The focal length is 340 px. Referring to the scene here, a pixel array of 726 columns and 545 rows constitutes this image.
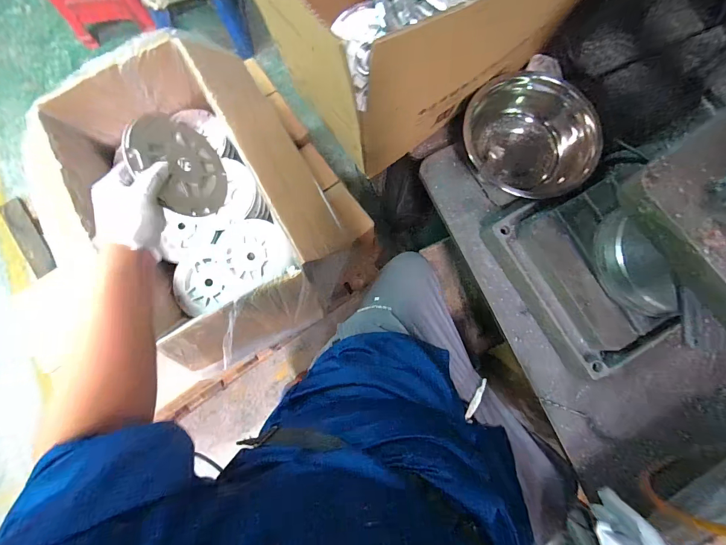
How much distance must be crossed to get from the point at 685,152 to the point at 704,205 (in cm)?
5.3

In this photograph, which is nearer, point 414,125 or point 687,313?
point 687,313

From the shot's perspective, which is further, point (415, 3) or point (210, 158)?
point (210, 158)

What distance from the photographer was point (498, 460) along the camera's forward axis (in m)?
0.531

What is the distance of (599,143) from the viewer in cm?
56.4

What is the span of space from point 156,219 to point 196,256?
0.262m

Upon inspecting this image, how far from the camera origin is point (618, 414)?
0.565m

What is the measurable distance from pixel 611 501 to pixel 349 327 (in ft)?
1.242

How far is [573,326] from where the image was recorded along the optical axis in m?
0.544

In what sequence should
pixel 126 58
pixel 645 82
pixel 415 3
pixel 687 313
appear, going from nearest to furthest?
pixel 415 3 → pixel 687 313 → pixel 126 58 → pixel 645 82

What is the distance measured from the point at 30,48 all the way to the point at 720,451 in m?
2.374

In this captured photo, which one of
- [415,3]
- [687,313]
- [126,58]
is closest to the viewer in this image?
[415,3]

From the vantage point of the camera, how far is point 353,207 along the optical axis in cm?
70.9

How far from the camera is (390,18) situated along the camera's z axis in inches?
16.33

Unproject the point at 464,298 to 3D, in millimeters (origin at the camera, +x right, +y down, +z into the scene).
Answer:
(285, 72, 951)

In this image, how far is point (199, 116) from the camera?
674 mm

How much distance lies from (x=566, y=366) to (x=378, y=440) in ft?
1.295

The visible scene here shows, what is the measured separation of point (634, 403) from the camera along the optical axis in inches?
22.33

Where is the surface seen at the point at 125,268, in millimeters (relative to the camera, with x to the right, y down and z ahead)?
(-254, -4, 361)

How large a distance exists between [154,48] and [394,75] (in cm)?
42.2

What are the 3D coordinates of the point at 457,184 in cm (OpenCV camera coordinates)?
(18.0, -16.6, 63.8)

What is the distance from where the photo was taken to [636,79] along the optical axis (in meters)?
0.652

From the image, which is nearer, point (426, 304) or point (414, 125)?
point (426, 304)
